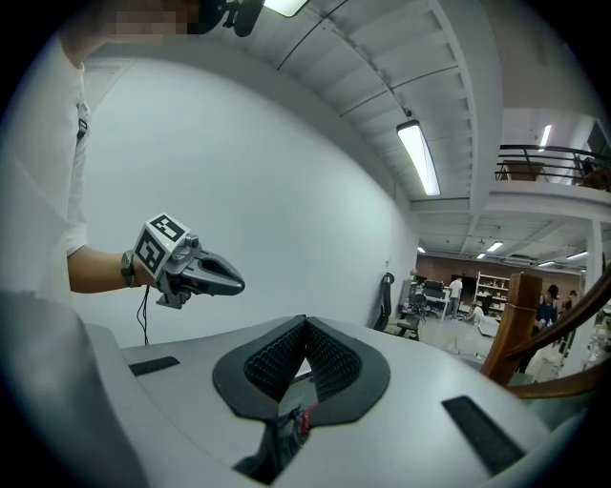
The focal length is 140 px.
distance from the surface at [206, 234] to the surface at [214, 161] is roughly 0.371 m
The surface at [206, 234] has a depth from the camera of 0.611 m.
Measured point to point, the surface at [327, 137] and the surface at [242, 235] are 1.017 m apart.
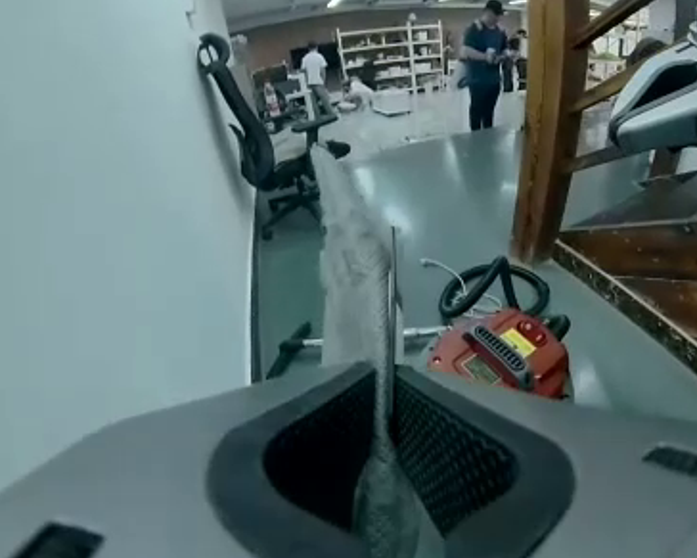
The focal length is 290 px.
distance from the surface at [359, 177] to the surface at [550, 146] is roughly 1.606 m
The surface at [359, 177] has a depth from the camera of 2.218 m.
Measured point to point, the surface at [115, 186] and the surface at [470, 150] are 2.629 m apart.
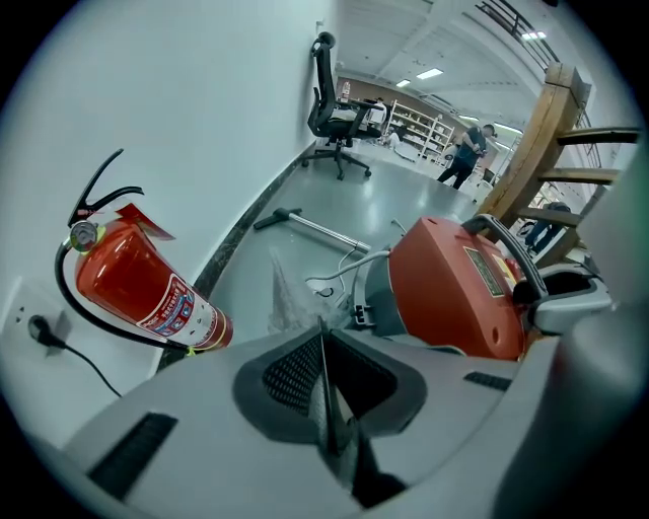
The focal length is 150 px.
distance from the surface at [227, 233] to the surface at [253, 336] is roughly 0.380 m
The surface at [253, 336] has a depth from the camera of 0.415 m.
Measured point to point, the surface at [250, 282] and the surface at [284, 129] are 0.923 m apart.
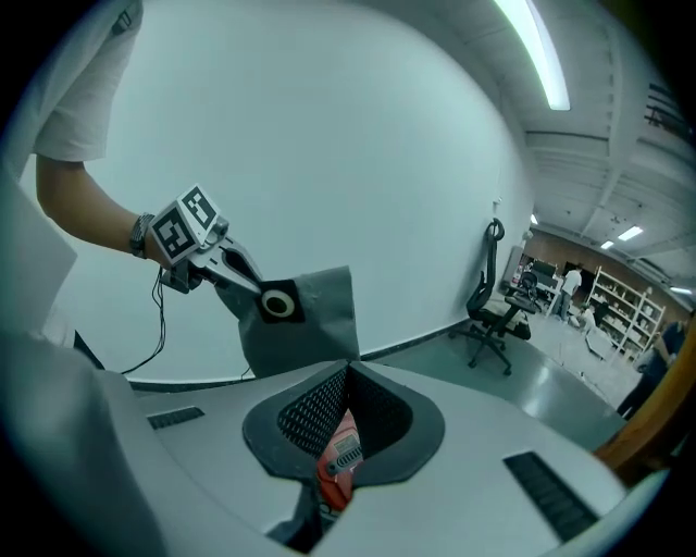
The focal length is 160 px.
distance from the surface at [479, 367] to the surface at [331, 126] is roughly 1.850 m
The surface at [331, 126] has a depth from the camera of 0.462 m.
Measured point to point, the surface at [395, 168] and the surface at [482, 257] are 1.224 m apart.
